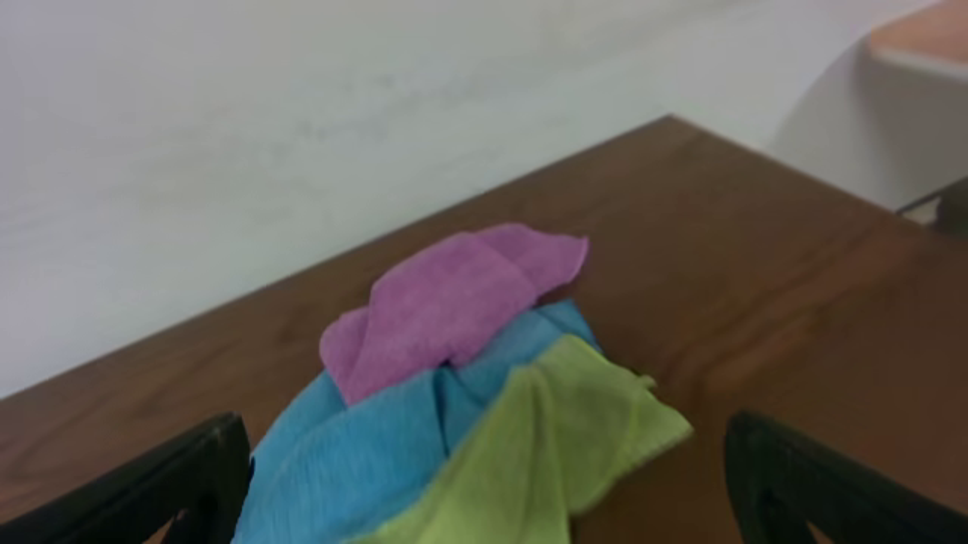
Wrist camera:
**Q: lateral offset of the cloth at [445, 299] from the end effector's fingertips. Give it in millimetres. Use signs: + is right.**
-31

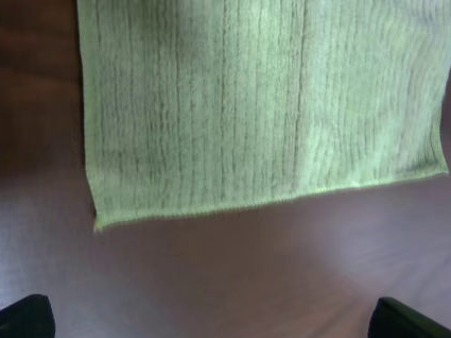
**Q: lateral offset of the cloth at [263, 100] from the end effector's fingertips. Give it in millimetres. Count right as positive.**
33

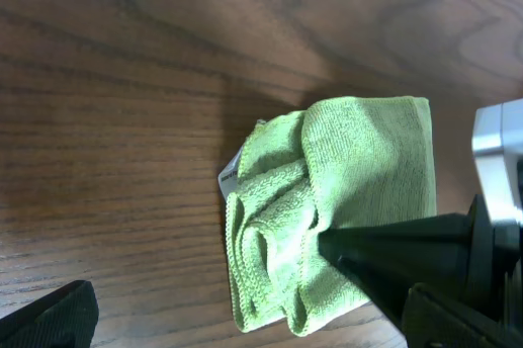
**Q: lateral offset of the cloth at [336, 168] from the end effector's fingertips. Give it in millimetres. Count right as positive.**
52

